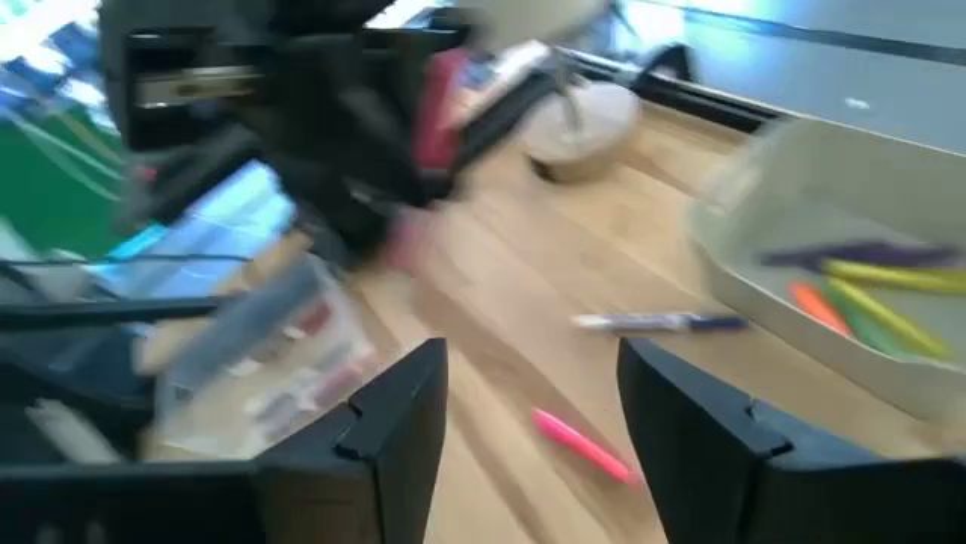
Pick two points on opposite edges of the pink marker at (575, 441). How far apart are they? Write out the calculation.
Actual size ≈ 9.1 cm
Edges: (532, 414), (636, 481)
Size in the image = √((636 − 532)² + (481 − 414)²) = 124 px
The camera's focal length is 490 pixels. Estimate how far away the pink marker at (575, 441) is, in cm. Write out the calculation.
Distance from the camera = focal length × actual size / size in the image = 490 × 9.1 / 124 = 36.0 cm
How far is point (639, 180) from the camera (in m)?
0.513
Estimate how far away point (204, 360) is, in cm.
57.2
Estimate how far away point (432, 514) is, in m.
0.384
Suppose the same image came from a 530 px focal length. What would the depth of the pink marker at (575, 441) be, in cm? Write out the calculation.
Distance from the camera = focal length × actual size / size in the image = 530 × 9.1 / 124 = 38.9 cm
